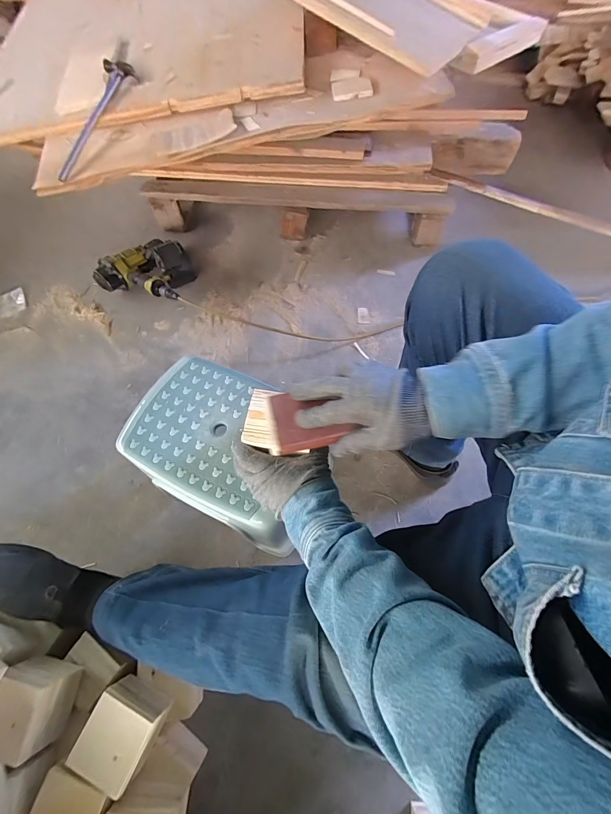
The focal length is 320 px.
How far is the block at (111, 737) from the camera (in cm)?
50.6
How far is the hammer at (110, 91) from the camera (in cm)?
79.9
